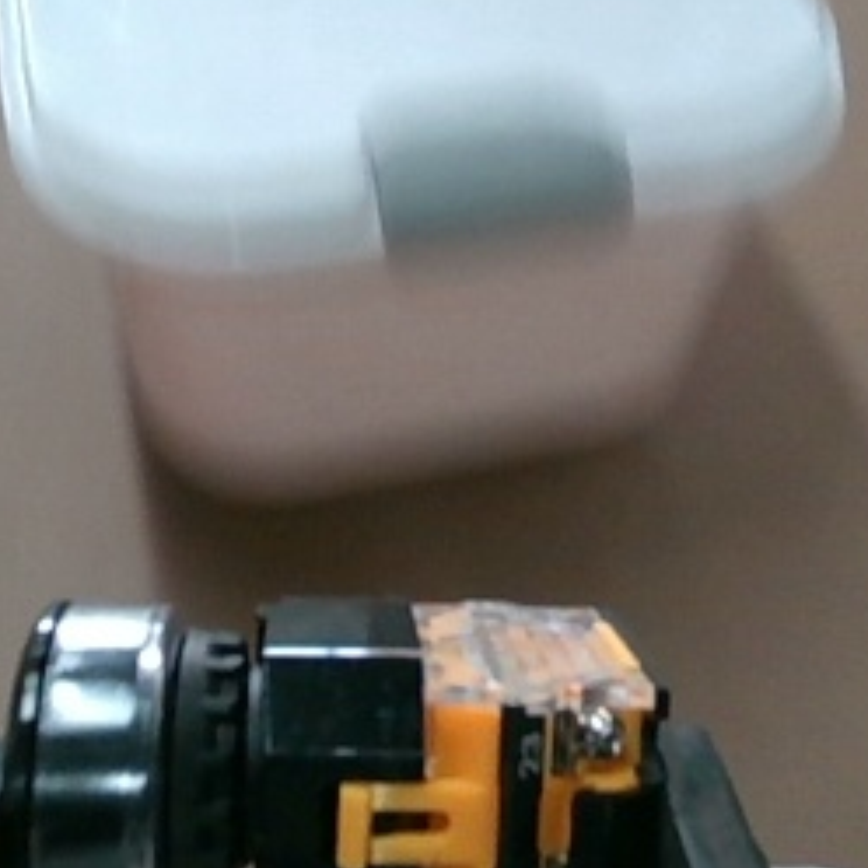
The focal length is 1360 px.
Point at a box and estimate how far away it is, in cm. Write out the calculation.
Location: (411, 64)
Endpoints: (1, 93), (831, 23)
Span in pixels = sqrt((831 - 1)^2 + (93 - 23)^2) = 833 px
True span ≈ 24.8 cm
Distance = focal length * true span / span in pixels = 1360 * 24.8 / 833 = 40.5 cm
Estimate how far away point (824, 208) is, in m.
0.580
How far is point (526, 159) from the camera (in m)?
0.362
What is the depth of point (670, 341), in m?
0.407
